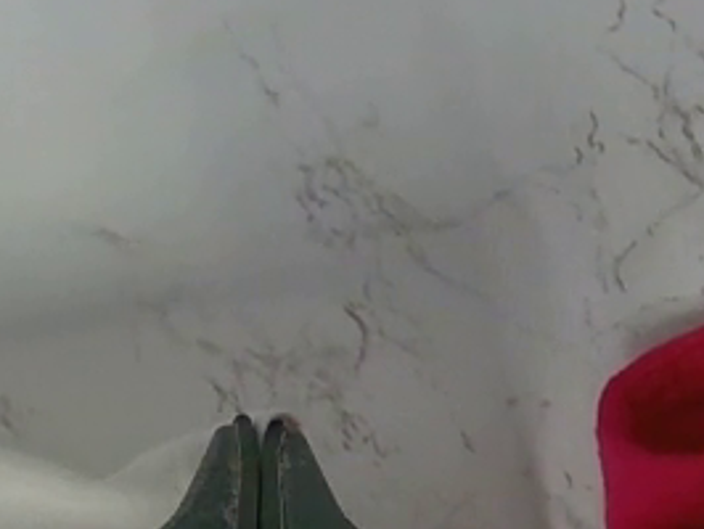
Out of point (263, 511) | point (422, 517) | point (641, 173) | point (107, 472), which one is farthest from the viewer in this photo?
point (107, 472)

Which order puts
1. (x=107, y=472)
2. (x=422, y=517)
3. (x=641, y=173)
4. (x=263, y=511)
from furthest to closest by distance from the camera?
(x=107, y=472)
(x=422, y=517)
(x=641, y=173)
(x=263, y=511)

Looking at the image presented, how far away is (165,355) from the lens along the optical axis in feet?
0.753

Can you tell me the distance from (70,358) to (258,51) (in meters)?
0.084

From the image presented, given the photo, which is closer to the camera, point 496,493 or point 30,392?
point 496,493

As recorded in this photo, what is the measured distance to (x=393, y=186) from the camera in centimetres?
20.9

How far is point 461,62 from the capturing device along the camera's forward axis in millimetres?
201

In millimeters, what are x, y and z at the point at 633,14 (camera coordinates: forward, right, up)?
(192, 50, 45)

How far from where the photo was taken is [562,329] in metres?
0.204

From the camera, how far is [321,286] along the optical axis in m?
0.217

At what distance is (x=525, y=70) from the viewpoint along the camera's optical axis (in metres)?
0.198

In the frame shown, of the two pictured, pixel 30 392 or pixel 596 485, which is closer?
pixel 596 485

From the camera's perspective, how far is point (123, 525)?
0.792 feet

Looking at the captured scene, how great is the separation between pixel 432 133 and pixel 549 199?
2.6 centimetres

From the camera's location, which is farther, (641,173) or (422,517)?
(422,517)

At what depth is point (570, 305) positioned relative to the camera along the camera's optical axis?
203mm

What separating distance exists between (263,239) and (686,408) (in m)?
0.090

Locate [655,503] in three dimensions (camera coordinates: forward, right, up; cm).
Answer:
(17.9, 5.2, -4.1)

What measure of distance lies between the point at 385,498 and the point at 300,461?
96 mm

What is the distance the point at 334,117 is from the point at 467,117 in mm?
27

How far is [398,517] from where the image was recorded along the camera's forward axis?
220mm

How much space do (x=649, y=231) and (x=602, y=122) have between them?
0.022 m

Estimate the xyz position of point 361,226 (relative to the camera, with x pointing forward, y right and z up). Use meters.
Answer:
(0.212, 0.002, 0.008)
